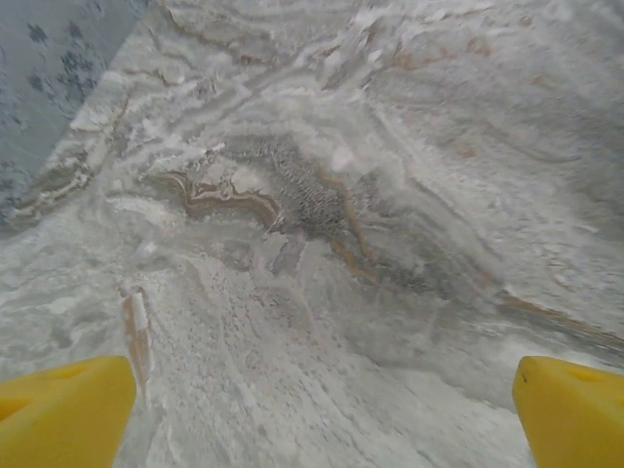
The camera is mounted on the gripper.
> How far off is point [0, 294] from whoever took this picture?
208mm.
> Given 70mm, is point [439, 412] nearer the camera than that? Reply YES or NO.
NO.
> How far do you reckon point [251, 393] is from point [255, 385]?
4mm.
